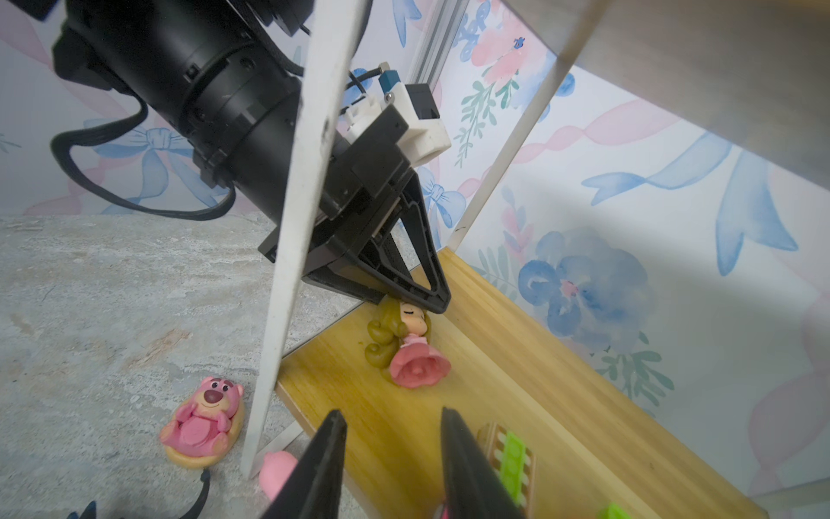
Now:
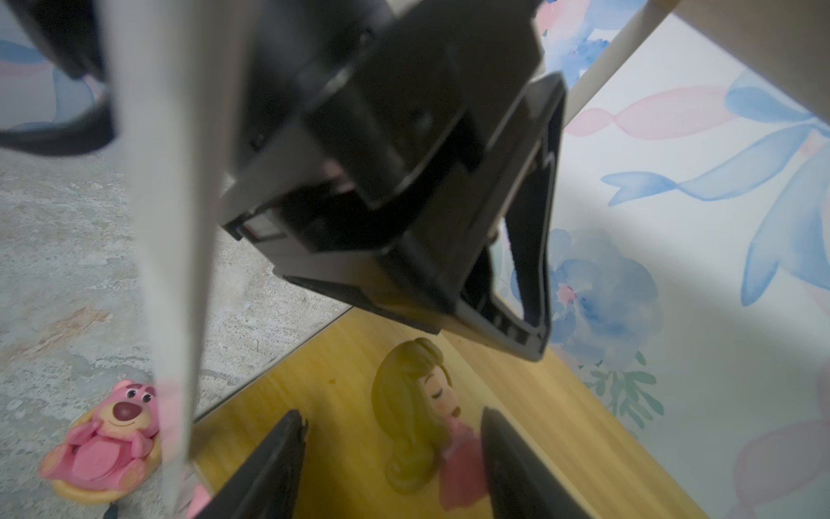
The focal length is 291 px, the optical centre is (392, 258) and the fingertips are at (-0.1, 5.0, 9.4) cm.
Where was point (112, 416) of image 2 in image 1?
[203, 399]
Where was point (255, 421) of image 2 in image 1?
[313, 363]
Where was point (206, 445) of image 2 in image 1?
[284, 374]
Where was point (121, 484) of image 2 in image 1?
[213, 450]
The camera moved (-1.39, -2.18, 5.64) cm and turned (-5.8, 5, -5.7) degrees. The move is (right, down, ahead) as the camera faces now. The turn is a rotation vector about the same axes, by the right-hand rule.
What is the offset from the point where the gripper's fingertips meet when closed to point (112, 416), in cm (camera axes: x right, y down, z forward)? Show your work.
Match in image 1: (203, 399)
Lens distortion: small
Without the rotation = (203, 399) rotated by (5.8, -5, 5.7) degrees = (161, 351)
Disparity in y = 351 - 416 = -65 px
Pixels from centre = 351 - 258 = 93 px
Depth = (focal length × move down - pixels from centre × move ahead) / disparity = (291 × (-2.18) - 93 × 5.64) / (-65) = (-634.38 - 524.52) / (-65) = -1158.9 / (-65) = 17.8 cm
Right of the camera ≈ -17.2 cm
Down from the camera ≈ 9.1 cm
Offset = (right, down, depth) - fingertips = (-17.2, 9.1, 17.8) - (-0.1, 5.0, 9.4) = (-17.1, 4.1, 8.4) cm
Between the fingers? no
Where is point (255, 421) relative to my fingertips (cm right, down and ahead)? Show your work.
Match in image 1: (313, 363)
Lens distortion: small
Without the rotation = (313, 363) rotated by (5.8, -5, 5.7) degrees = (279, 324)
Disparity in y = 324 - 421 = -97 px
Pixels from centre = 324 - 258 = 66 px
Depth = (focal length × move down - pixels from centre × move ahead) / disparity = (291 × (-2.18) - 66 × 5.64) / (-97) = (-634.38 - 372.24) / (-97) = -1006.62 / (-97) = 10.4 cm
Right of the camera ≈ -4.9 cm
Down from the camera ≈ 5.4 cm
Offset = (right, down, depth) - fingertips = (-4.9, 5.4, 10.4) - (-0.1, 5.0, 9.4) = (-4.8, 0.4, 1.0) cm
Between the fingers? maybe
